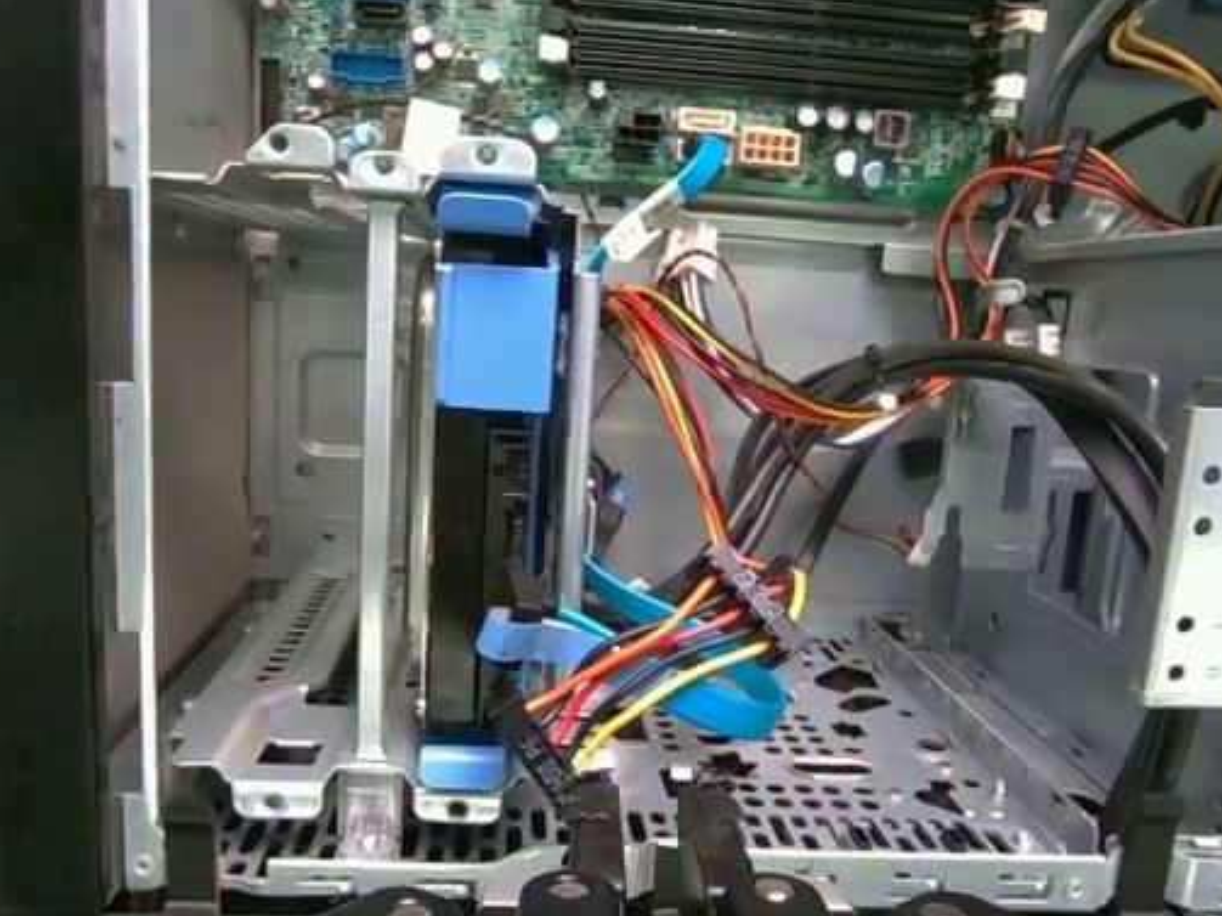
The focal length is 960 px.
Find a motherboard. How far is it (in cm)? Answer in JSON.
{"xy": [611, 20], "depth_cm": 30.1}
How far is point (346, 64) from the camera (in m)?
0.300
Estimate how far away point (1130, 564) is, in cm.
25.3
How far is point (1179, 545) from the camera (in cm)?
19.0
